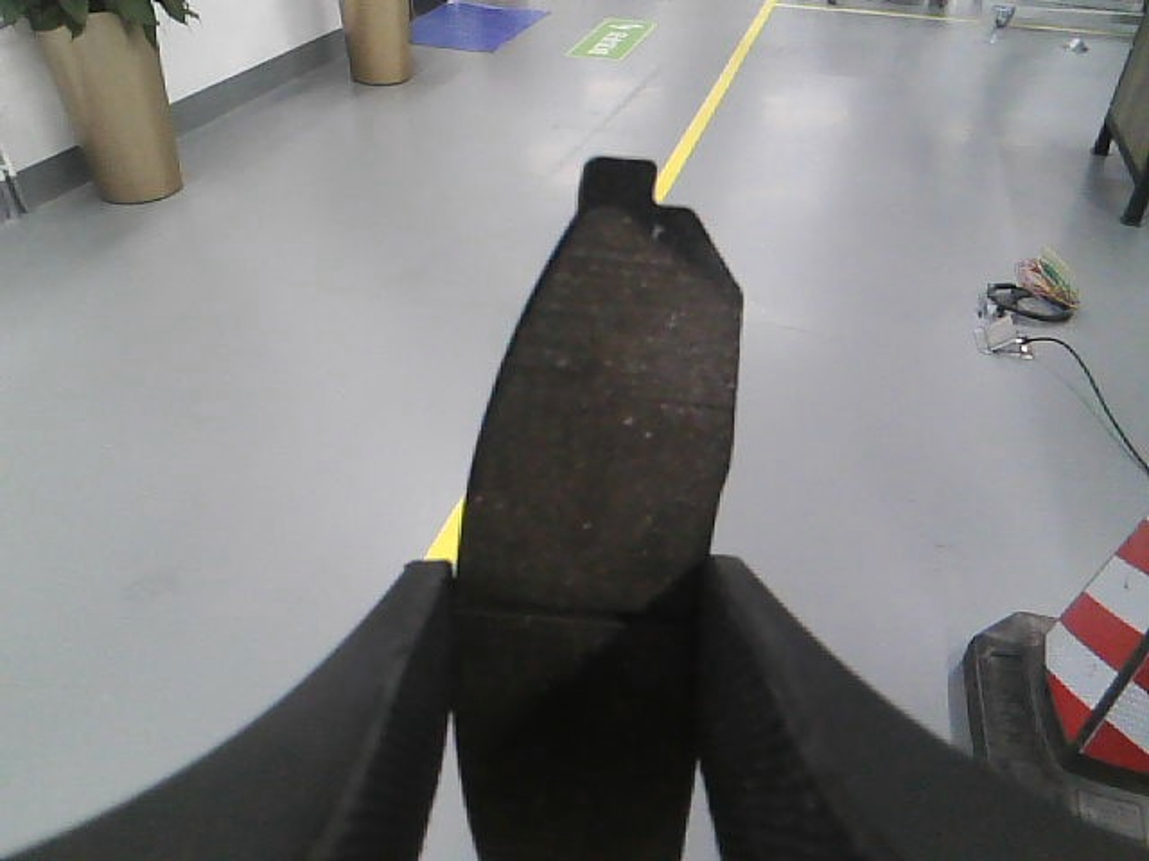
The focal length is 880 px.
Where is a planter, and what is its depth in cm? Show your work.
Location: (105, 70)
Endpoints: (72, 126), (164, 90)
Size in the image = √((164 - 72)² + (126 - 90)²) = 99 px
Physical size ≈ 26.9 cm
Distance = focal length · physical size / size in the image = 880 · 26.9 / 99 = 239.1 cm
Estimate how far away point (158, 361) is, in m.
1.95
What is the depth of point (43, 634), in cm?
134.7
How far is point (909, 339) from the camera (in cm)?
209.4
